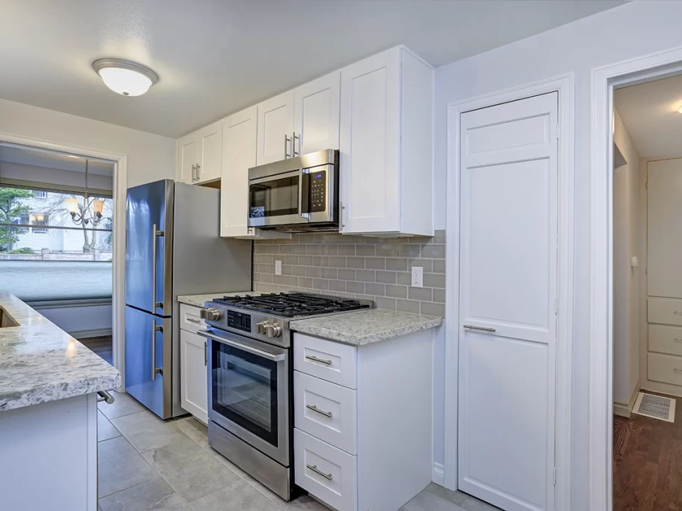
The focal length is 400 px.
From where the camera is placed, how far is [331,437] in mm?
1820

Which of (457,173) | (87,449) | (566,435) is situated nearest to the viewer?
(87,449)

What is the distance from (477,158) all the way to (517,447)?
1.44 metres

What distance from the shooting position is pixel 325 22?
72.3 inches

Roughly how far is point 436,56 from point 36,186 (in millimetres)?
5074

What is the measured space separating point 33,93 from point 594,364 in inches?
144

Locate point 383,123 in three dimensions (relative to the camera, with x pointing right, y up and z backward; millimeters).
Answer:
(217, 673, -2049)

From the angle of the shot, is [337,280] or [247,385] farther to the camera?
[337,280]

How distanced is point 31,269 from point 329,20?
5.15 meters

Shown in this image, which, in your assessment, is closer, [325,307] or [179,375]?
[325,307]

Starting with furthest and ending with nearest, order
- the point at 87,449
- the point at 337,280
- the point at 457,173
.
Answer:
the point at 337,280 > the point at 457,173 > the point at 87,449

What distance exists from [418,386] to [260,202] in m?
1.52

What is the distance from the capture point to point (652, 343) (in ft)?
12.8

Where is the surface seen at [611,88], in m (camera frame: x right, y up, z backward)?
(1.18, 0.73, -1.78)

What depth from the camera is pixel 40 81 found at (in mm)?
2489

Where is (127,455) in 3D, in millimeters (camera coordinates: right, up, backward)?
(-1286, -1204, -2389)

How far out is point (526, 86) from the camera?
1938 mm

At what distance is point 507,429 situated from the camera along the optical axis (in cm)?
198

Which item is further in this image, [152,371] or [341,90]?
[152,371]

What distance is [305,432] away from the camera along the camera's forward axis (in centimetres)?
194

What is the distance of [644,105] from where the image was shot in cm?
269

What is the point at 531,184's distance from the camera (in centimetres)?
192

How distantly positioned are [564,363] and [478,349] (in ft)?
1.28
